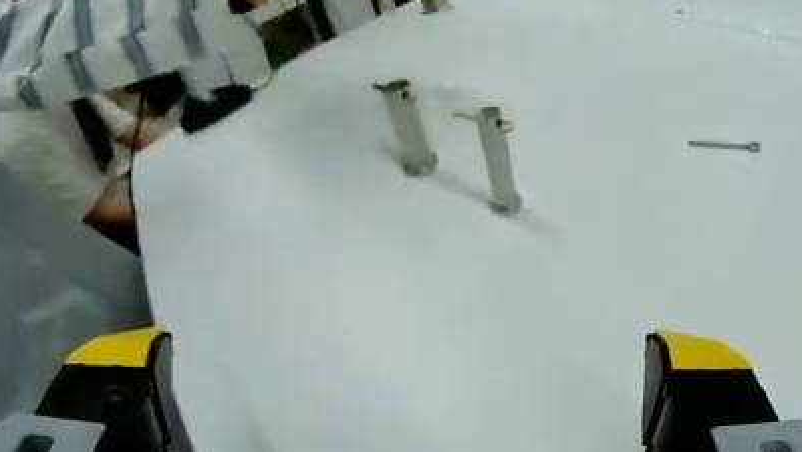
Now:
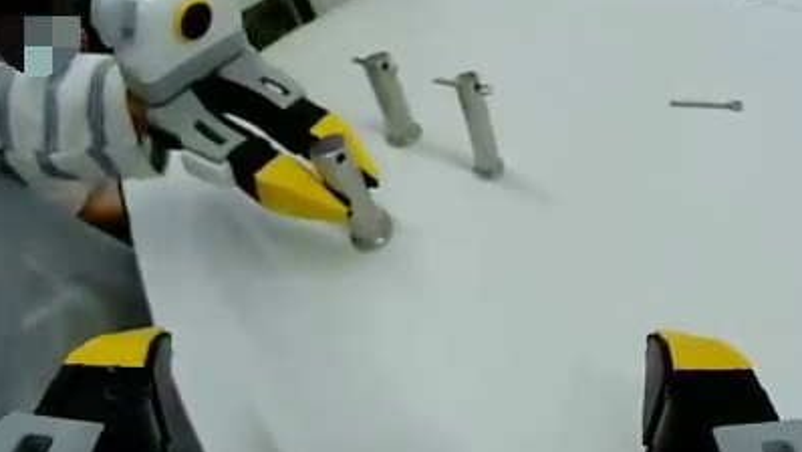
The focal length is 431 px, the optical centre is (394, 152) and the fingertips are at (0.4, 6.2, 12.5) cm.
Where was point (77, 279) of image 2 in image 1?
[80, 281]
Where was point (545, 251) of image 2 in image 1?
[556, 289]
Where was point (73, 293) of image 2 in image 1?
[76, 294]
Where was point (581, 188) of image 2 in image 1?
[596, 227]
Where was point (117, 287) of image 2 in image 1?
[121, 291]
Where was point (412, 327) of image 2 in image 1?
[416, 354]
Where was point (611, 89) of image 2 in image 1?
[629, 126]
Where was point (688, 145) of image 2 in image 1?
[702, 184]
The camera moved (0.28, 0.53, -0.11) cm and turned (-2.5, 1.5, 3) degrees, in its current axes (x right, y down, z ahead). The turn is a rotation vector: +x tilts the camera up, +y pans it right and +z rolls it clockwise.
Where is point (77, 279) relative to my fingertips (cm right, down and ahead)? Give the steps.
Same point in image 1: (80, 281)
Lens distortion: too large to triangulate
Depth by eye ≈ 24.5 cm
Right of the camera ≈ -23.5 cm
Down from the camera ≈ 9.4 cm
From the fingertips = (right, down, depth) − fingertips = (-23.5, 9.4, 24.5) − (0.4, 6.2, 12.5) = (-23.9, 3.2, 12.0) cm
Between the fingers? no
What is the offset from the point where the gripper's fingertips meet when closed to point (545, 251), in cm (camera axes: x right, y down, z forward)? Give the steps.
Same point in image 1: (556, 289)
Lens distortion: too large to triangulate
Depth by eye ≈ 19.2 cm
Right of the camera ≈ 7.1 cm
Down from the camera ≈ 4.7 cm
From the fingertips = (right, down, depth) − fingertips = (7.1, 4.7, 19.2) − (0.4, 6.2, 12.5) = (6.7, -1.5, 6.7) cm
Between the fingers? no
